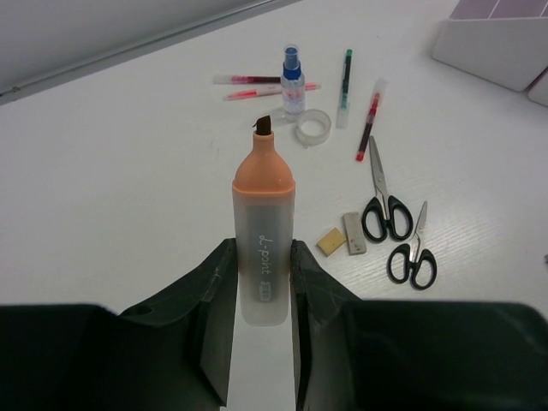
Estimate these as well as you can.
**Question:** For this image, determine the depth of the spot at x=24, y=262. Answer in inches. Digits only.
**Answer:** 18.5

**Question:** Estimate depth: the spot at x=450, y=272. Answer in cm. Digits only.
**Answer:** 41.2

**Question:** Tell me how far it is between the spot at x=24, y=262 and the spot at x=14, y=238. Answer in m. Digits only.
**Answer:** 0.043

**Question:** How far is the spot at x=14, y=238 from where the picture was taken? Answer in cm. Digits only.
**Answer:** 48.2

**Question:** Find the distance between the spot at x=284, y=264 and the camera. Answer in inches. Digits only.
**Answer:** 5.6

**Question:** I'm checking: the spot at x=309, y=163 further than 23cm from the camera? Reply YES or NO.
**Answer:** YES

